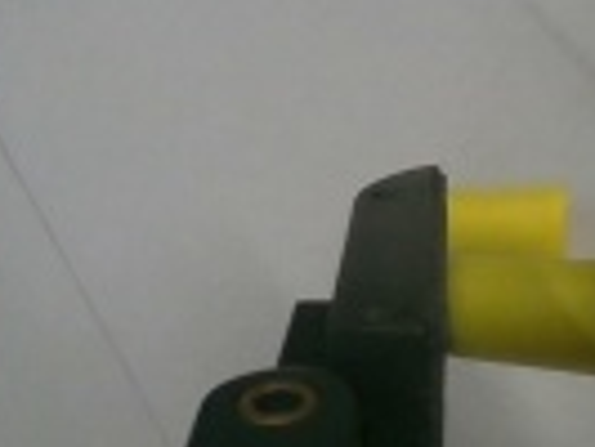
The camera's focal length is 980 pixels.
How far are the small yellow peg @ column 534, row 310 and the spot at pixel column 413, row 100 from each other?
A) 0.14 m
B) 0.08 m

B) 0.08 m

If I'm looking through this camera, how far away is the spot at pixel column 413, row 100?
A) 0.09 m
B) 0.31 m
C) 0.17 m
D) 0.05 m

C) 0.17 m

Determine the distance from the spot at pixel column 20, row 297 to the spot at pixel column 123, row 239.

0.02 m

Which is nearer to the camera, would you say: the spot at pixel column 579, row 203 or the small yellow peg @ column 534, row 310?
A) the small yellow peg @ column 534, row 310
B) the spot at pixel column 579, row 203

A) the small yellow peg @ column 534, row 310

Tell me how far into the scene the spot at pixel column 445, row 42 sits, measured from the camera.
A) 1.52 m
B) 0.74 m
C) 0.18 m
D) 0.36 m

C) 0.18 m

In three-dimensional space, how far apart are the spot at pixel column 163, row 198 and the spot at pixel column 579, row 203?
A) 0.07 m
B) 0.14 m

A) 0.07 m

Q: distance between the spot at pixel column 100, row 265 and the spot at pixel column 445, row 42?
A) 0.15 m
B) 0.05 m
C) 0.10 m
D) 0.07 m

D) 0.07 m

